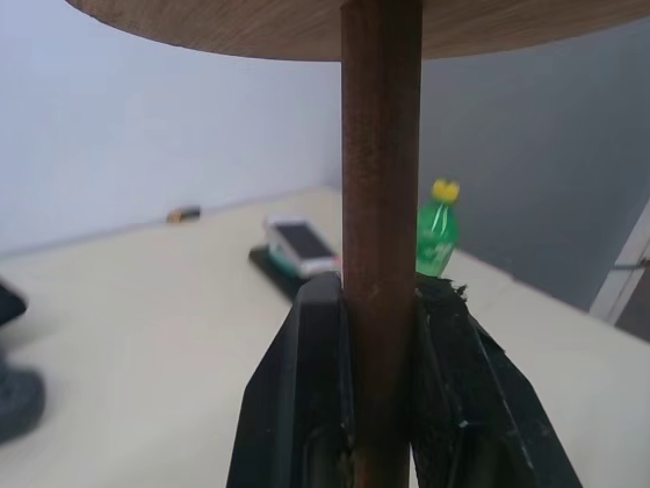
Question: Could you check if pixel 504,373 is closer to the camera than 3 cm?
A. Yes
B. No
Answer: B

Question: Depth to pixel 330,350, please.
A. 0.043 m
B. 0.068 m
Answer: B

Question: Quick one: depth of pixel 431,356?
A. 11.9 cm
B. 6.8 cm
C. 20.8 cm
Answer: B

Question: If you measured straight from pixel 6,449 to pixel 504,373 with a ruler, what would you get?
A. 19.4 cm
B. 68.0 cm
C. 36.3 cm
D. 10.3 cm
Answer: C

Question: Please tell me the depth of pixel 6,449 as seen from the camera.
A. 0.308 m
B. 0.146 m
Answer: A

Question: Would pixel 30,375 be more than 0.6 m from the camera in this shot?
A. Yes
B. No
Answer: B

